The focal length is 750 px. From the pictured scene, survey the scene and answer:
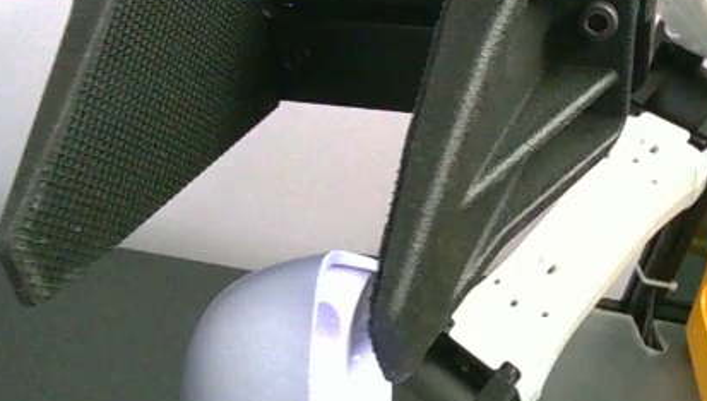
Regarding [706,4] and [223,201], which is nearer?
[706,4]

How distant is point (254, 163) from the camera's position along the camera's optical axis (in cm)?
70.4

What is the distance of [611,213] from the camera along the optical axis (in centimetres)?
41.7

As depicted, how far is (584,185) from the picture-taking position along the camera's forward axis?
1.410ft

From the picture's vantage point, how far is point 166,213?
0.733 meters

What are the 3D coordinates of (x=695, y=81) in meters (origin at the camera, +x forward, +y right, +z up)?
(0.441, 0.216, 0.075)

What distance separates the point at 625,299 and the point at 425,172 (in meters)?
0.732

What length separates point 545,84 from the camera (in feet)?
0.381

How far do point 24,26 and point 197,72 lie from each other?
0.590 meters

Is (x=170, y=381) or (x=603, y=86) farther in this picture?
(x=170, y=381)

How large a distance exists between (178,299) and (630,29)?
1.851 ft

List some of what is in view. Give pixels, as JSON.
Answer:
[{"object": "lid", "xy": [264, 389]}]

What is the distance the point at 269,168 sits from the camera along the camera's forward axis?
70.6cm

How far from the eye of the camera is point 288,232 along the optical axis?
2.421 ft

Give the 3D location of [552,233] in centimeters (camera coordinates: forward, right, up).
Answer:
(42.0, 11.5, -1.9)

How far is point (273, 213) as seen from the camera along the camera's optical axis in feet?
2.391

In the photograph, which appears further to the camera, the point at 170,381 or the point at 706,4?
the point at 170,381

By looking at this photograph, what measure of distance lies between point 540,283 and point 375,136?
0.311 metres
